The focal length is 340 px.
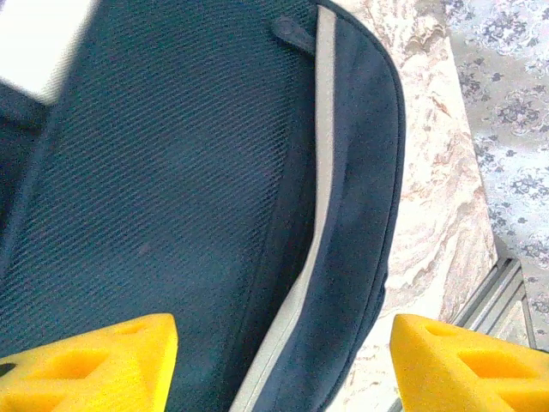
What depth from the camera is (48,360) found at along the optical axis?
6.6 centimetres

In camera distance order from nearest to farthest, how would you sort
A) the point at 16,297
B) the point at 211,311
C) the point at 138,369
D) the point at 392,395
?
the point at 138,369, the point at 16,297, the point at 211,311, the point at 392,395

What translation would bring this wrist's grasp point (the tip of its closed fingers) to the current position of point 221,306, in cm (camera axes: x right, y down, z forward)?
(-2.8, 1.8, 8.2)

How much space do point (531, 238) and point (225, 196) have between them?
0.592m

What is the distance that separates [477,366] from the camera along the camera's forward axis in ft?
0.236

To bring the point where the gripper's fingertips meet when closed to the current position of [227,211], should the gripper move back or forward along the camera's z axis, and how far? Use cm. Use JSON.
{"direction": "forward", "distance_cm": 8.1}

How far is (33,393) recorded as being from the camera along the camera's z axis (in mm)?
58

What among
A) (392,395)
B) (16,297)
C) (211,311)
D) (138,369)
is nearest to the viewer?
(138,369)

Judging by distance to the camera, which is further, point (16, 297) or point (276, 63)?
point (276, 63)

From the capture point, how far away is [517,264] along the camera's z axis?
22.76 inches

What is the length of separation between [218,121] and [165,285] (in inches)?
3.29

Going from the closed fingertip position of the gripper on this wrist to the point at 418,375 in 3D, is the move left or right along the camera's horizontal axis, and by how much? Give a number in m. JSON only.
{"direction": "right", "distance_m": 0.031}

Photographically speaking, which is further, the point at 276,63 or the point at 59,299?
the point at 276,63

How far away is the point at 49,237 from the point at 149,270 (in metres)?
0.042

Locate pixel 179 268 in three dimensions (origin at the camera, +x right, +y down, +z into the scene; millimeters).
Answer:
(-44, 30, 161)

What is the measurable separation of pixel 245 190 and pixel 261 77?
0.062 m

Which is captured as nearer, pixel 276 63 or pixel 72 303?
pixel 72 303

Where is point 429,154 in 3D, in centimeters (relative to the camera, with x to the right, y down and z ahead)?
(19.0, -6.2, 40.6)

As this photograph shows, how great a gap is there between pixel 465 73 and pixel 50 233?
0.562 meters

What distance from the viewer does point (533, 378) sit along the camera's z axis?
0.197 feet

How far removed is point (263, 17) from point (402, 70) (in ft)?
0.812

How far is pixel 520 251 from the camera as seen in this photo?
0.575m

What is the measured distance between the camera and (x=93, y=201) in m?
0.140

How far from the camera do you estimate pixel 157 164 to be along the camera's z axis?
15.3 centimetres

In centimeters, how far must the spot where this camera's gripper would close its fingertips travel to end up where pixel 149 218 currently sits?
8.7

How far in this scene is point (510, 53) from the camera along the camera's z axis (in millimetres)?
445

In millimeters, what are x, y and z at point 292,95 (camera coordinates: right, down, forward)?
(11, -63, 193)
